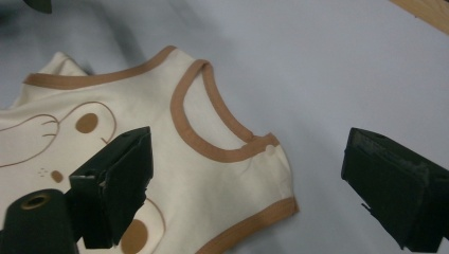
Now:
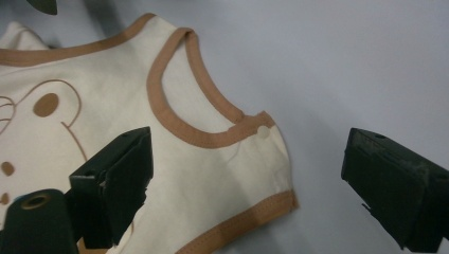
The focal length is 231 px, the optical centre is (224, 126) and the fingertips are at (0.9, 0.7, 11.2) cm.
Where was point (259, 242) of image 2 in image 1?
[266, 241]
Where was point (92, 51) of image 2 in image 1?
[124, 77]
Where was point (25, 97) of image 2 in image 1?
[68, 116]
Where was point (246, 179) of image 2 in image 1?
[257, 188]
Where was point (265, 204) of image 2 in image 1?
[272, 208]
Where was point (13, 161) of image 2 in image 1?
[61, 170]
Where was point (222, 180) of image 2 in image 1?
[237, 189]
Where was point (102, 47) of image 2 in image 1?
[131, 74]
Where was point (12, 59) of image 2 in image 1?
[56, 83]
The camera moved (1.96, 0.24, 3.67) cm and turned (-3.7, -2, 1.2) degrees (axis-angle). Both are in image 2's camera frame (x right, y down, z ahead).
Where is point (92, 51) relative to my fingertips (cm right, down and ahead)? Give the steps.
In image 1: (124, 77)
Lens distortion: small
Without the rotation = (124, 77) rotated by (3.7, 2, -1.2) degrees = (131, 64)
Parallax in x = 131 − 92 = 39 px
Pixels from centre = 131 − 224 = -93 px
Depth = (focal length × move right − pixels from centre × move ahead) / parallax = (231 × 1.96 − (-93) × 3.67) / 39 = (452.76 − (-341.31)) / 39 = 794.07 / 39 = 20.4 cm
Right of the camera = (x − centre x) × depth / focal length = (92 − 224) × 20.4 / 231 = -11.7 cm
Down from the camera = (y − centre y) × depth / focal length = (51 − 126) × 20.4 / 231 = -6.6 cm
Offset = (right, down, depth) − fingertips = (-11.7, -6.6, 20.4) − (0.9, 0.7, 11.2) = (-12.6, -7.3, 9.2) cm
Between the fingers? no
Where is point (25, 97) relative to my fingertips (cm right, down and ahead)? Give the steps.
In image 1: (68, 116)
Lens distortion: small
Without the rotation = (68, 116) rotated by (3.7, 2, -1.2) degrees = (79, 105)
Parallax in x = 79 − 25 = 54 px
Pixels from centre = 79 − 224 = -145 px
Depth = (focal length × move right − pixels from centre × move ahead) / parallax = (231 × 1.96 − (-145) × 3.67) / 54 = (452.76 − (-532.15)) / 54 = 984.91 / 54 = 18.2 cm
Right of the camera = (x − centre x) × depth / focal length = (25 − 224) × 18.2 / 231 = -15.7 cm
Down from the camera = (y − centre y) × depth / focal length = (97 − 126) × 18.2 / 231 = -2.3 cm
Offset = (right, down, depth) − fingertips = (-15.7, -2.3, 18.2) − (0.9, 0.7, 11.2) = (-16.6, -3.0, 7.0) cm
Between the fingers? no
